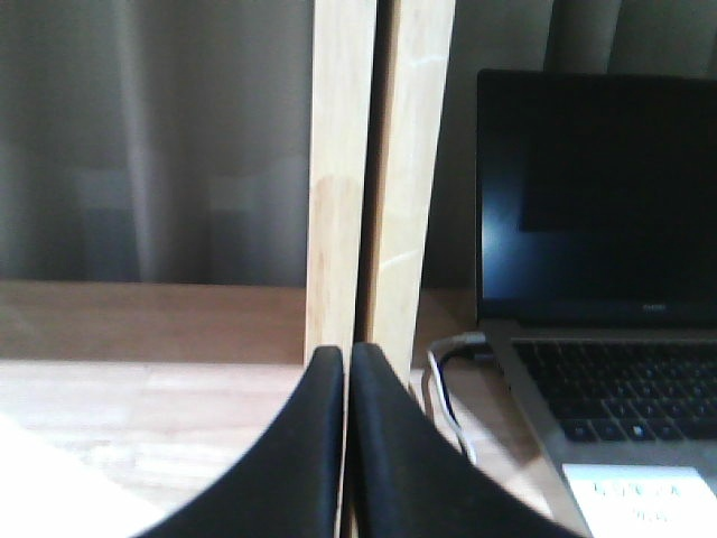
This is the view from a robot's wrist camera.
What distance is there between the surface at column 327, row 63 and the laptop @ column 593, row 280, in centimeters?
Just about 36.8 cm.
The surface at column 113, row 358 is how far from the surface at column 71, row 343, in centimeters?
My estimate is 4.1 cm.
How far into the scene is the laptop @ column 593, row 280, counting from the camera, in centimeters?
Looks like 46.6 cm.
